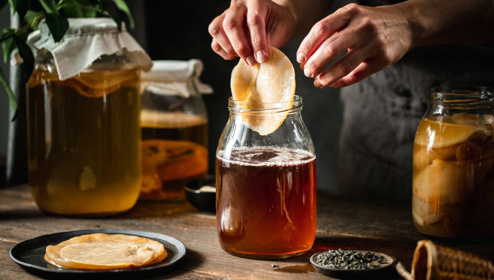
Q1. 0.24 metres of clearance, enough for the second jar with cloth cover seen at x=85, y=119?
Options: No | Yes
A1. Yes

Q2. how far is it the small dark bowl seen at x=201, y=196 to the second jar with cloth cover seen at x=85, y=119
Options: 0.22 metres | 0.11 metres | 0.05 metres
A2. 0.22 metres

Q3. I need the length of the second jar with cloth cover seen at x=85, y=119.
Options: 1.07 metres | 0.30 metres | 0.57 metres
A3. 0.30 metres

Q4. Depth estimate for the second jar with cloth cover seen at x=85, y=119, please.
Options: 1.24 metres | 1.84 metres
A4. 1.24 metres

